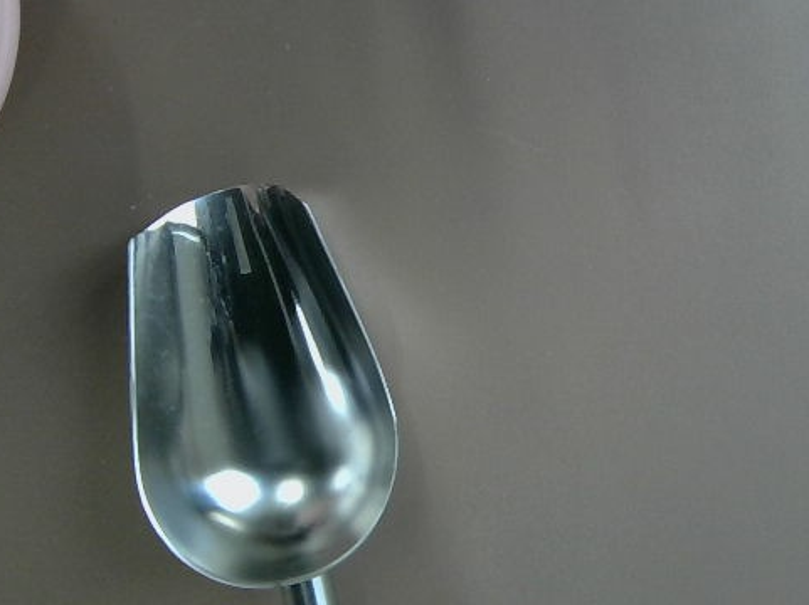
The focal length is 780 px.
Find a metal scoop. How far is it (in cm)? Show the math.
Position in the image: (264, 422)
Opposite edges: (258, 188), (267, 585)
Size in pixels = √((267 - 258)² + (585 - 188)²) = 397 px
Actual size ≈ 14.7 cm
Depth = focal length × actual size / size in pixels = 780 × 14.7 / 397 = 28.9 cm
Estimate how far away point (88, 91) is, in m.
0.305
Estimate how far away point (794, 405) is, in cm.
32.7
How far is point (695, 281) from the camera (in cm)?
32.0
